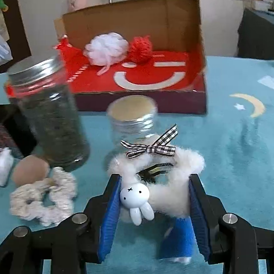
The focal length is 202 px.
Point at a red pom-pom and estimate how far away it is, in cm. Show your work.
Pixel: (140, 47)
Endpoints: (128, 50), (152, 50)
Size in pixels = 152 - 128 = 24 px
Physical size ≈ 5.1 cm
Depth = focal length · physical size / size in pixels = 202 · 5.1 / 24 = 42.9 cm
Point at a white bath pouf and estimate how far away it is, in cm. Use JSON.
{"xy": [107, 49], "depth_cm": 40.9}
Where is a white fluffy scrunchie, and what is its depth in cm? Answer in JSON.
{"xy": [171, 171], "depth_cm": 11.7}
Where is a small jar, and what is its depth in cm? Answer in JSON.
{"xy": [133, 119], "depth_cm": 15.3}
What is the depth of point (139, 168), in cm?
12.3
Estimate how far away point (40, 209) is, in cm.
15.5
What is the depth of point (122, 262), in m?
0.136
